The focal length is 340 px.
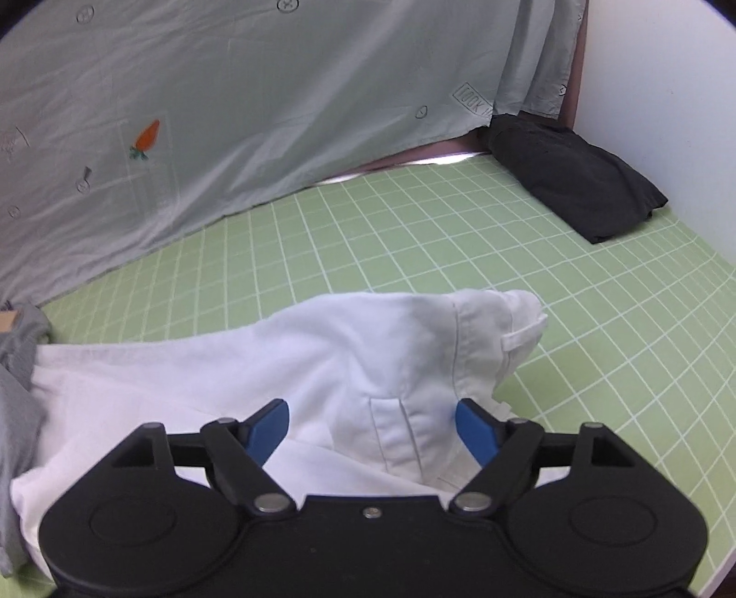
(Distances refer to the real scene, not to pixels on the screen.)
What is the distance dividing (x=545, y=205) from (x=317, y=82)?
37.1cm

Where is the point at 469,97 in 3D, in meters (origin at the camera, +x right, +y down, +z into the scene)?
(0.165, -0.382, 0.482)

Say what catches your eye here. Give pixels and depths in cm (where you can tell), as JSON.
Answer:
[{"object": "white trousers", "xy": [322, 364]}, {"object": "small orange carrot", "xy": [148, 138], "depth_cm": 36.5}, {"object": "pale grey-green cloth backdrop", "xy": [276, 106], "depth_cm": 40.8}, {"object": "green cutting mat", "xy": [414, 239], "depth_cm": 39.3}, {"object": "plain white wall", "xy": [667, 83]}, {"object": "folded black garment", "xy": [575, 180], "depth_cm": 41.2}]

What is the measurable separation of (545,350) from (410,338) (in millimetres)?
189

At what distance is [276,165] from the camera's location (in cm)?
47.2

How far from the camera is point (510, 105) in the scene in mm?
501

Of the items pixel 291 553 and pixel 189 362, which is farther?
pixel 189 362

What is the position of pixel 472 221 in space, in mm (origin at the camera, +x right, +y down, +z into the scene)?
(125, -125, 410)

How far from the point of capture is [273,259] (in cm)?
39.4

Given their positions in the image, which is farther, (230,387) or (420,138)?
(420,138)

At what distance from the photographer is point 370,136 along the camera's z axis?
1.599 feet

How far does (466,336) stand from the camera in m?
0.151

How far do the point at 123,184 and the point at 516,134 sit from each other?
0.627 meters

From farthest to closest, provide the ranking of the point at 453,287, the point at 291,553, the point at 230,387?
the point at 453,287 → the point at 230,387 → the point at 291,553

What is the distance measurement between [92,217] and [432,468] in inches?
23.78

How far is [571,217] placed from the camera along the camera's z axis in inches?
15.36

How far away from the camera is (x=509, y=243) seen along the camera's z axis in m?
0.375

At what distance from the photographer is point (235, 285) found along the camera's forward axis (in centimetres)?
36.9
